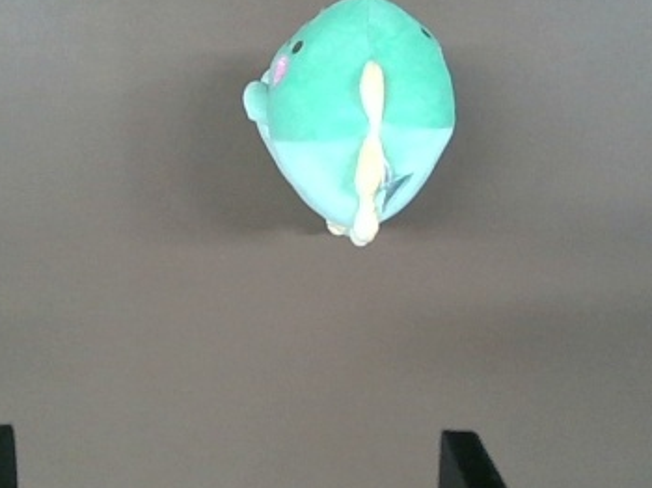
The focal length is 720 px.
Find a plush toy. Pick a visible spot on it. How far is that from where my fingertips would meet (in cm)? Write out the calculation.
Where the fingertips would meet: at (234, 447), depth ≈ 16.4 cm
Plush toy: at (354, 114), depth ≈ 36.0 cm
Forward = object depth − fingertip depth = 36.0 − 16.4 = 19.6 cm
Right of the fingertips ≈ 4.7 cm
Down from the fingertips ≈ -9.5 cm
Distance = √(forward² + right² + down²) = √(19.6² + 4.7² + (-9.5)²) = 22.3 cm
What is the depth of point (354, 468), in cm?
57.7
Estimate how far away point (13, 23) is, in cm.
53.2
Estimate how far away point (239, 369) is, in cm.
56.7
